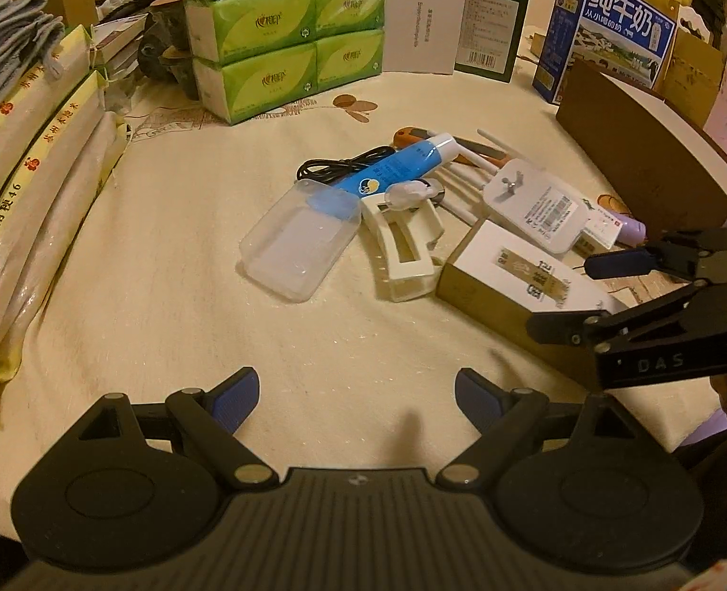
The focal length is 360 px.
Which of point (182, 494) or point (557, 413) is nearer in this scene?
point (182, 494)

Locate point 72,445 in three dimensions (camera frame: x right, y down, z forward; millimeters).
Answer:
(-65, 35, 54)

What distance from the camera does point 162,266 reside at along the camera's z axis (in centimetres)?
24.7

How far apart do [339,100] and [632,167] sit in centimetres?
38.9

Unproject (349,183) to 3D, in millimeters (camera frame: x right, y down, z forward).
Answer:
(-12, -97, 297)

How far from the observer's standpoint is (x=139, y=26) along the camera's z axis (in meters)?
0.41

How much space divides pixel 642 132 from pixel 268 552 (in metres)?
0.48

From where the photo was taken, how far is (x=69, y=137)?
0.768 feet

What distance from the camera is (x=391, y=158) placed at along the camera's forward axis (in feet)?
0.97

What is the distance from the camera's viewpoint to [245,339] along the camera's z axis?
21.7cm

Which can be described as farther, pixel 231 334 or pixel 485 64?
pixel 485 64

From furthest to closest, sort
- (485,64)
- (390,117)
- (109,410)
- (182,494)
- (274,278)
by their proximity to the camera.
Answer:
(485,64) → (390,117) → (274,278) → (109,410) → (182,494)

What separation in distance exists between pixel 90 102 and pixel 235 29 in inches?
7.21

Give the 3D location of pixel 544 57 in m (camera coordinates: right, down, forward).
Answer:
(0.341, -0.439, 0.484)

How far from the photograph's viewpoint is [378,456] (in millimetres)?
181

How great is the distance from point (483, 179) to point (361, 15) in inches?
11.95

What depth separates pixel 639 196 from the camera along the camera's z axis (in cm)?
31.7

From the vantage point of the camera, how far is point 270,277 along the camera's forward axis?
246 mm

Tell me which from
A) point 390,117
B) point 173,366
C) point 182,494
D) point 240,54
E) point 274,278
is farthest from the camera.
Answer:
point 390,117

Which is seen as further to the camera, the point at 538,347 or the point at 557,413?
the point at 538,347

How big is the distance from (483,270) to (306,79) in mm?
357

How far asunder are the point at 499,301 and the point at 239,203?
22.7cm

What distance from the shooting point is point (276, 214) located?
0.925 feet
